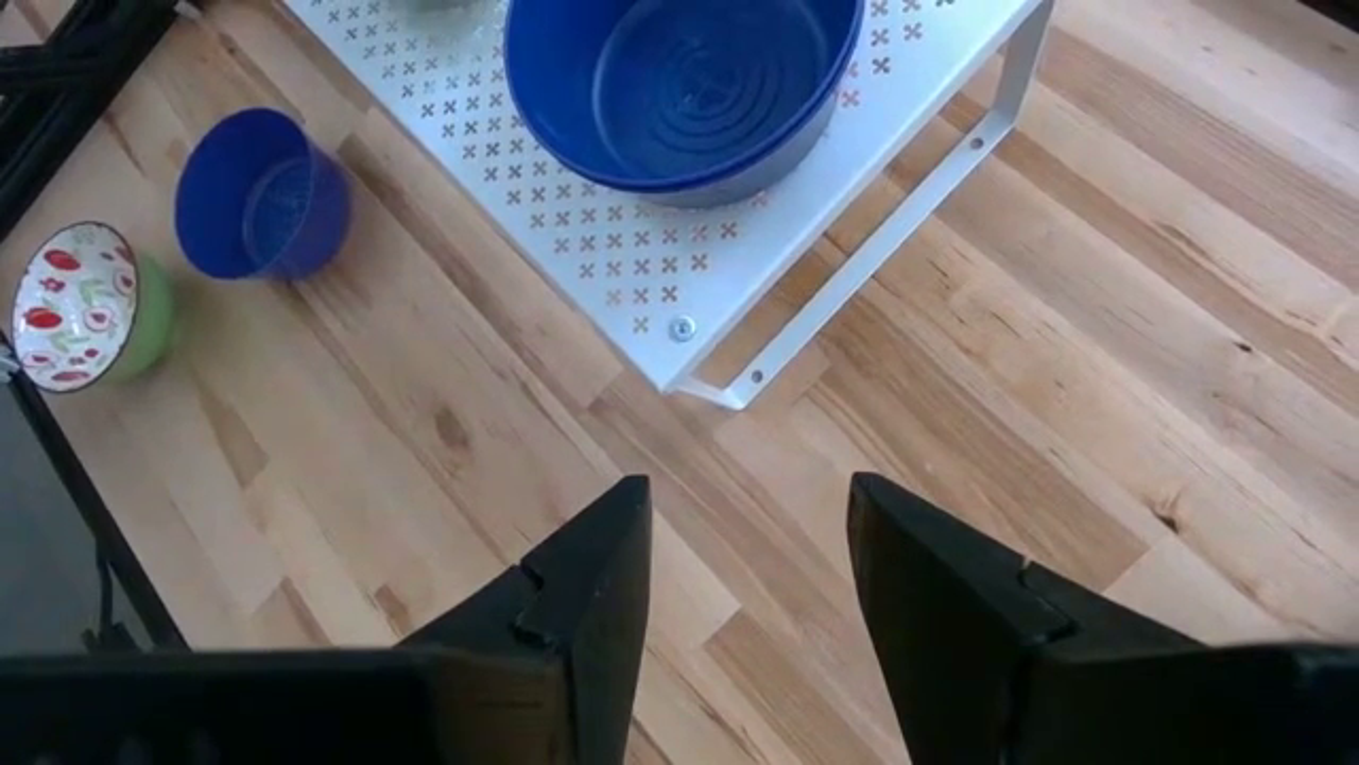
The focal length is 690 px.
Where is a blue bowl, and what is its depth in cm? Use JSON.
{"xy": [672, 92], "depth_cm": 25.9}
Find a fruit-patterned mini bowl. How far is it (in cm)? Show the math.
Location: (92, 296)
Edge pixels: (92, 224), (92, 383)
Apparent size = 383 - 224 = 159 px
Real size: about 11.6 cm
Depth = focal length * real size / apparent size = 690 * 11.6 / 159 = 50.3 cm
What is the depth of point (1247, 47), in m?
0.333
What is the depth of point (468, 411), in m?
0.436
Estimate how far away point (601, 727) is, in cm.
7.2
